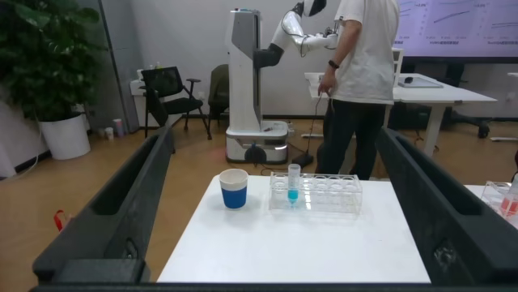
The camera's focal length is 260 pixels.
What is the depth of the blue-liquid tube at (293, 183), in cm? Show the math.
True size ~ 10.6 cm
Edges: (293, 204), (294, 164)
Size in the image = sqrt((294 - 293)**2 + (204 - 164)**2) = 40 px
Depth = focal length * true size / size in the image = 260 * 10.6 / 40 = 68.9 cm
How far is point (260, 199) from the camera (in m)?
0.746
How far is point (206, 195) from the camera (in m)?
0.764
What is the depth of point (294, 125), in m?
3.485
